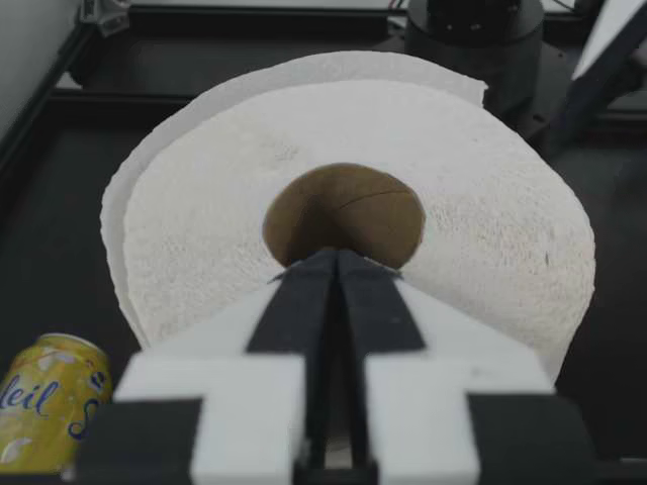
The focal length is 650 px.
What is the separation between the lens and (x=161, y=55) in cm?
62.7

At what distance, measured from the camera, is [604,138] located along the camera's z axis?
20.83 inches

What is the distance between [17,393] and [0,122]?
281mm

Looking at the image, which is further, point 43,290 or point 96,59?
point 96,59

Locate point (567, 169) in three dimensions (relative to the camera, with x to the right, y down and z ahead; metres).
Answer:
(0.177, -0.055, 0.510)

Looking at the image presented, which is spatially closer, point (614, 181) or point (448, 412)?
point (448, 412)

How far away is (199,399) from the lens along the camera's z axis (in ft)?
0.208

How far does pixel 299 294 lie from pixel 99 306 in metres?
0.375

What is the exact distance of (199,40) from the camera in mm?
641

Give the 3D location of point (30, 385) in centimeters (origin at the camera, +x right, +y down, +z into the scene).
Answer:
(-16.9, 8.0, 34.9)

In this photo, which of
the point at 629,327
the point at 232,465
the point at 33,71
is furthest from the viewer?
the point at 33,71

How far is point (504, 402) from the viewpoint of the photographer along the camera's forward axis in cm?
6.3

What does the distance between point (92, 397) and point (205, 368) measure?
12.76 inches

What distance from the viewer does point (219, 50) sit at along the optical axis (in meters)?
0.631

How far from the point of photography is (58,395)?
347mm

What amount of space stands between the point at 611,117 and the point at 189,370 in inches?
20.91

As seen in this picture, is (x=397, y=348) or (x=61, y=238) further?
(x=61, y=238)

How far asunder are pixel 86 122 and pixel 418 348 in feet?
1.799

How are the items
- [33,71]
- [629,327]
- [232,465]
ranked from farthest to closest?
[33,71] → [629,327] → [232,465]

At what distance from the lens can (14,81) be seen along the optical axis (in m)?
0.548

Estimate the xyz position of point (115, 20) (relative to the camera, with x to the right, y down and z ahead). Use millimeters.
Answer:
(-225, -217, 638)

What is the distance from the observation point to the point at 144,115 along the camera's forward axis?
1.815 ft

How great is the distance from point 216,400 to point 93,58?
0.629m
